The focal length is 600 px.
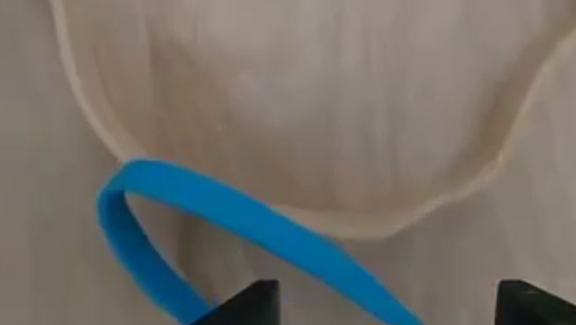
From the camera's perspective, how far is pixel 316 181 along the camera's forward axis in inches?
4.76

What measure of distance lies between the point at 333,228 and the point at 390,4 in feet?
0.151

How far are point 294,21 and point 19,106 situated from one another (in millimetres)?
55

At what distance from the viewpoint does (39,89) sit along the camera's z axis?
0.118m

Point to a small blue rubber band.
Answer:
[287, 250]

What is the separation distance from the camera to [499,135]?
0.122 meters

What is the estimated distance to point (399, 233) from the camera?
0.122 meters

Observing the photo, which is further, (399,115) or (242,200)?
(399,115)

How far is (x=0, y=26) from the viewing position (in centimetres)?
11.8

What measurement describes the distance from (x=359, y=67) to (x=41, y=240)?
7.1 cm

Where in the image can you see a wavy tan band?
(510, 139)

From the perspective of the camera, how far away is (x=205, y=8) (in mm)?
119

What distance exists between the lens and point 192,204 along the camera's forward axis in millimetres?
95

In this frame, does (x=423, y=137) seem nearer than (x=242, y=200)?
No

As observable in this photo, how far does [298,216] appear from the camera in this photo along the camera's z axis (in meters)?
0.119

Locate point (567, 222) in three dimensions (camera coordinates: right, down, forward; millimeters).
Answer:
(60, 13, 123)

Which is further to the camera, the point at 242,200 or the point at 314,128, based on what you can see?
the point at 314,128

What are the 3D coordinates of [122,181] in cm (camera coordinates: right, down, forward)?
(-2.7, 0.3, 9.9)

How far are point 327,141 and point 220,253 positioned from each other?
0.031 m
